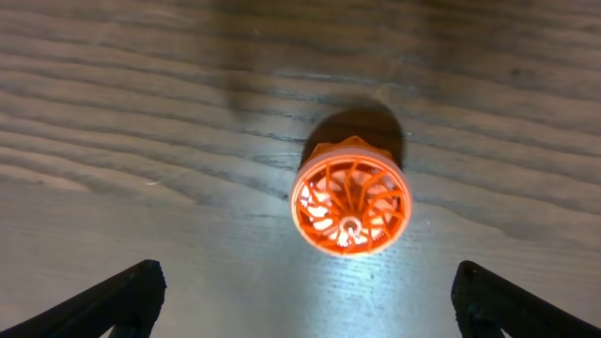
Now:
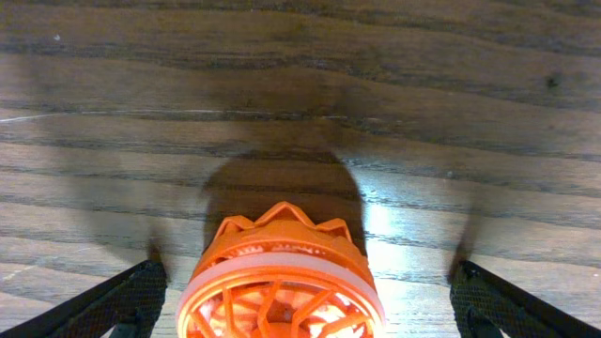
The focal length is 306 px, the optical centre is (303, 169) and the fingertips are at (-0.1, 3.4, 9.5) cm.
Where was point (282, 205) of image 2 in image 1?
[354, 136]
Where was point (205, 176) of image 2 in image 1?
[311, 115]
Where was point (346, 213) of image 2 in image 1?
[392, 146]
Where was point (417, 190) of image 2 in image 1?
[436, 134]
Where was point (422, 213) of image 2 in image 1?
[438, 151]
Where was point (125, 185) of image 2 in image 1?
[264, 117]
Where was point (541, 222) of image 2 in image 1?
[513, 165]
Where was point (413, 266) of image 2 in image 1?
[431, 191]
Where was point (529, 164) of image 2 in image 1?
[504, 123]
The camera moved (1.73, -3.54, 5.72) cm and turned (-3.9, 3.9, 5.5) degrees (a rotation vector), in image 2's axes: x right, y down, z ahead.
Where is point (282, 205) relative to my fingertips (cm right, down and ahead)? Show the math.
In image 1: (354, 136)
Lens distortion: small
Without the rotation = (354, 136) rotated by (3.9, -3.9, -5.5) degrees = (329, 111)
Shift in y = 111 - 205 = -94 px
Pixels from centre = 111 - 169 = -58 px
Depth = (focal length * move down - pixels from centre * move ahead) / shift = (306 * (-3.54) - (-58) * 5.72) / (-94) = (-1083.24 - (-331.76)) / (-94) = -751.48 / (-94) = 8.0 cm
Right of the camera = (x - centre x) * depth / focal length = (282 - 303) * 8.0 / 306 = -0.5 cm
Down from the camera = (y - centre y) * depth / focal length = (205 - 169) * 8.0 / 306 = 0.9 cm
Offset = (right, down, depth) - fingertips = (-0.5, 0.9, 8.0) - (-0.1, 3.4, 9.5) = (-0.4, -2.5, -1.5) cm
Would closing now pinch that exact spot? no
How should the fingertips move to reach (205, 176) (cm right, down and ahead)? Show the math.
In image 1: (311, 115)
Lens distortion: small
Without the rotation = (311, 115) rotated by (3.9, -3.9, -5.5) degrees = (284, 94)
Shift in y = 94 - 176 = -82 px
Pixels from centre = 94 - 169 = -75 px
Depth = (focal length * move down - pixels from centre * move ahead) / shift = (306 * (-3.54) - (-75) * 5.72) / (-82) = (-1083.24 - (-429)) / (-82) = -654.24 / (-82) = 8.0 cm
Right of the camera = (x - centre x) * depth / focal length = (205 - 303) * 8.0 / 306 = -2.6 cm
Down from the camera = (y - centre y) * depth / focal length = (176 - 169) * 8.0 / 306 = 0.2 cm
Offset = (right, down, depth) - fingertips = (-2.6, 0.2, 8.0) - (-0.1, 3.4, 9.5) = (-2.5, -3.2, -1.5) cm
Would closing now pinch that exact spot? no
